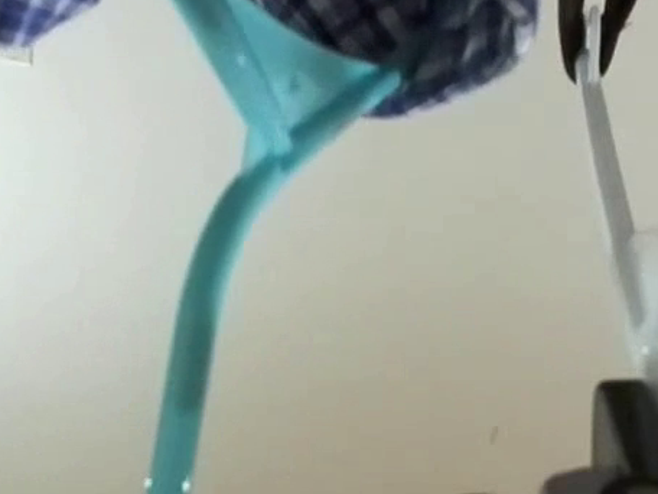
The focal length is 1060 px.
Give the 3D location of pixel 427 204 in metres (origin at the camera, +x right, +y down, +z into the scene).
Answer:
(0.183, -0.077, 1.944)

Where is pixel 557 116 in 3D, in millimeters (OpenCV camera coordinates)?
(405, -231, 1863)

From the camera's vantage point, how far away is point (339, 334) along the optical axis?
6.549ft

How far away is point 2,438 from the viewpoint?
7.247ft

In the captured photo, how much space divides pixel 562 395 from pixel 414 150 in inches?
20.45

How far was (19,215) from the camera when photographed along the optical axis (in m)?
2.199

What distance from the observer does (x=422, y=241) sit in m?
1.947

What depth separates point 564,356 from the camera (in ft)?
6.113

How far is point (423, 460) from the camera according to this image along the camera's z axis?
194.6cm

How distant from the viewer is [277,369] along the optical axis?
2.036 meters

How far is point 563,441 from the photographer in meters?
1.867

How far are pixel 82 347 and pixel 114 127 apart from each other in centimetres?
43.0

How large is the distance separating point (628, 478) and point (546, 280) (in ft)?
5.847

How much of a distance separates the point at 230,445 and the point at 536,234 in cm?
71.9

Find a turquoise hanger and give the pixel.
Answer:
(188, 405)
